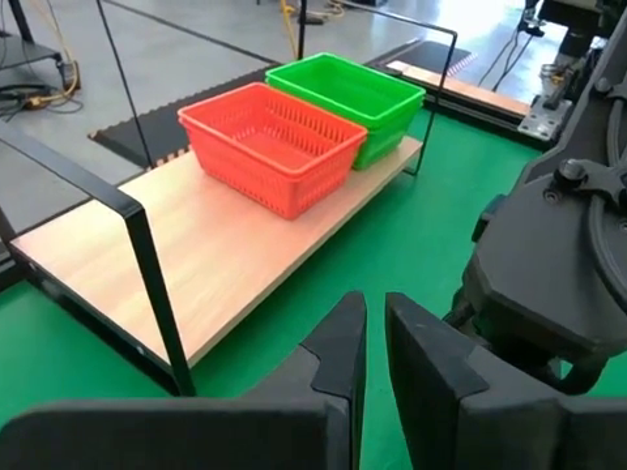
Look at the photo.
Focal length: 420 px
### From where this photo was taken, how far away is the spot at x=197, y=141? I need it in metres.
0.420 m

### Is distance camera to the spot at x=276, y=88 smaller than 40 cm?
Nope

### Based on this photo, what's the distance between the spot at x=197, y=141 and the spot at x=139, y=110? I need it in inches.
95.7 in

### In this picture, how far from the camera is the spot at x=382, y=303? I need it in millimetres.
399 mm

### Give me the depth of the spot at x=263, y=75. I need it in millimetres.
3119 mm

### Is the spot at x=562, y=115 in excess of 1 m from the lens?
Nope

